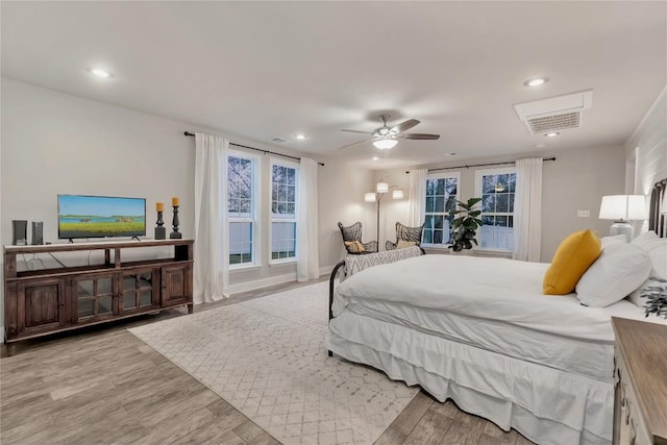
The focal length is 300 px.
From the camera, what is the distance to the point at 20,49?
236cm

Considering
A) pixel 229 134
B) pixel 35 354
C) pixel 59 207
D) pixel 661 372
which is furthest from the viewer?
pixel 229 134

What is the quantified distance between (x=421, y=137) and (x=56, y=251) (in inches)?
157

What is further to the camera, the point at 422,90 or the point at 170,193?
the point at 170,193

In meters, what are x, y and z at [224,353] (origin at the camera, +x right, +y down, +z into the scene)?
(-0.98, 1.18, 2.72)

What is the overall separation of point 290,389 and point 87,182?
3.20 meters

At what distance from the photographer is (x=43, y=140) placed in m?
3.11

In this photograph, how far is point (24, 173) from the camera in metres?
3.00

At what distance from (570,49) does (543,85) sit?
649 mm

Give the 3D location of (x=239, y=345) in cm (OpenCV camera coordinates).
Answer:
(-90, 117, 289)

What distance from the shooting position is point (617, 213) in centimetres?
329

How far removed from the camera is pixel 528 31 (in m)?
2.03

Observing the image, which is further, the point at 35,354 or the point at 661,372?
the point at 35,354

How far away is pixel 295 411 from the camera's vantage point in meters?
1.94

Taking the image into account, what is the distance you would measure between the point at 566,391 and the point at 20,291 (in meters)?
4.15

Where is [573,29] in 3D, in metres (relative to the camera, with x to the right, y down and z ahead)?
(1.58, -1.27, 2.00)

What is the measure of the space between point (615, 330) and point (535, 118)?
132 inches

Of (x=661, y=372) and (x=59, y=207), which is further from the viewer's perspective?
(x=59, y=207)

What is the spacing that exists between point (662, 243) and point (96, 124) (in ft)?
17.2

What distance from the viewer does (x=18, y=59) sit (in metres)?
2.52

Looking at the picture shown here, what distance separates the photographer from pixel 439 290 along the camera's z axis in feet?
6.93

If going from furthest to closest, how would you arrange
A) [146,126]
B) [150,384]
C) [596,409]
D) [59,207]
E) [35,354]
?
[146,126] → [59,207] → [35,354] → [150,384] → [596,409]

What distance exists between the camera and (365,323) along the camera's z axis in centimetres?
243
